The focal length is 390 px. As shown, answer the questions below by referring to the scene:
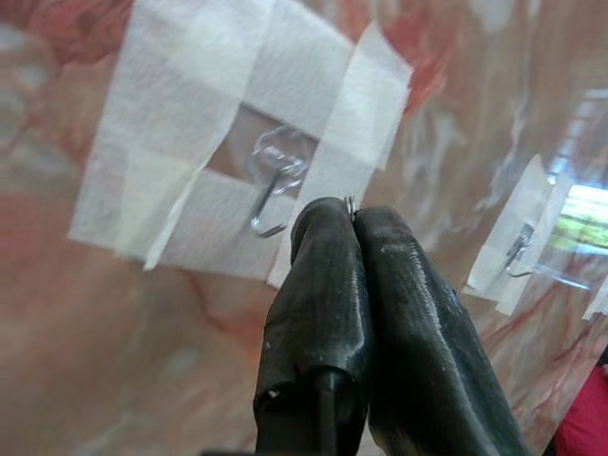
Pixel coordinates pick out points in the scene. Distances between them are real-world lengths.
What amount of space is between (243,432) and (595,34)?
0.942ft

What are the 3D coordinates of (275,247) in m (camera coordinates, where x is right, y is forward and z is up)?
(-0.010, 0.145, -0.009)

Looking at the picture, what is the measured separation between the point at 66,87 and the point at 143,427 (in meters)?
0.122

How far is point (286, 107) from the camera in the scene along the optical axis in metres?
0.125

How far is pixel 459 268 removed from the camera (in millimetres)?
227

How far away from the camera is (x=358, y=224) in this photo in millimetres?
92

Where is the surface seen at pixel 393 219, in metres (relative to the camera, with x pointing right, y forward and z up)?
(0.020, 0.084, 0.001)

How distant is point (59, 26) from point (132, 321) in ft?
0.282

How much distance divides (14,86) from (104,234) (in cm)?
4.2

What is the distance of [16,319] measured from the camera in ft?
0.344

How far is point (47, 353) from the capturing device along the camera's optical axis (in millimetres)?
113

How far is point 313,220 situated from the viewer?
0.308ft

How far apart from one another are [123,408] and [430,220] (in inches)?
6.20

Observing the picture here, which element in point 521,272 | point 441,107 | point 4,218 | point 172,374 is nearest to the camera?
point 4,218

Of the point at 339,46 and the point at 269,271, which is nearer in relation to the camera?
the point at 339,46

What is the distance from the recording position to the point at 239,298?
14.6 centimetres

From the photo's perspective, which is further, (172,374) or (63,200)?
(172,374)

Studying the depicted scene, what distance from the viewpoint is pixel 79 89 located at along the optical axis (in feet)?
0.307

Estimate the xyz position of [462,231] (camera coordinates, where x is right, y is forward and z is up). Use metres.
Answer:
(0.091, 0.214, -0.005)

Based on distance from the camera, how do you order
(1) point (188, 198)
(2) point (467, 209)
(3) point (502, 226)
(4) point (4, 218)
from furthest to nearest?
(3) point (502, 226), (2) point (467, 209), (1) point (188, 198), (4) point (4, 218)

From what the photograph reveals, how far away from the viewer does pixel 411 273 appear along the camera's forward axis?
64 mm

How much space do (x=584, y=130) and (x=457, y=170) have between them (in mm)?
135
